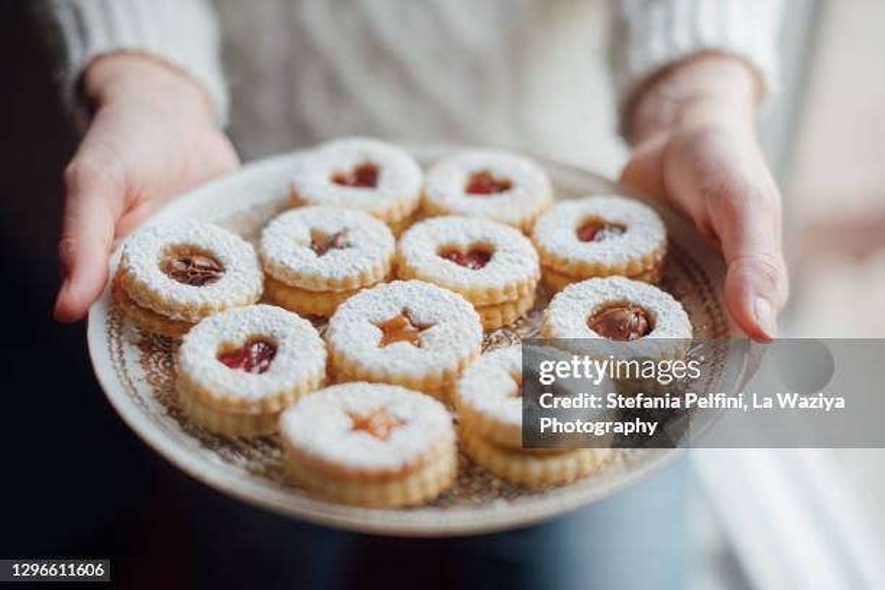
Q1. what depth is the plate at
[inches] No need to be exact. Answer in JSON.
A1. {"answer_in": 20}

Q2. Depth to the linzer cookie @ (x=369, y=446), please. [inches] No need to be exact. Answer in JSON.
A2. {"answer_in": 19}

